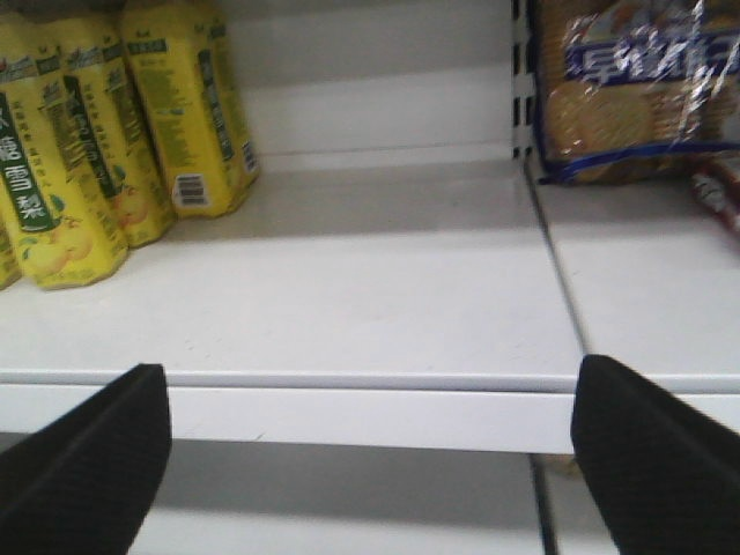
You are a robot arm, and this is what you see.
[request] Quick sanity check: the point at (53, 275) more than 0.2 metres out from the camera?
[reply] Yes
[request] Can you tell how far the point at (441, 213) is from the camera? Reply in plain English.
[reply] Roughly 0.454 metres from the viewpoint.
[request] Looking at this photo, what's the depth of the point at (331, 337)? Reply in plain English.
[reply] 0.314 metres or so.
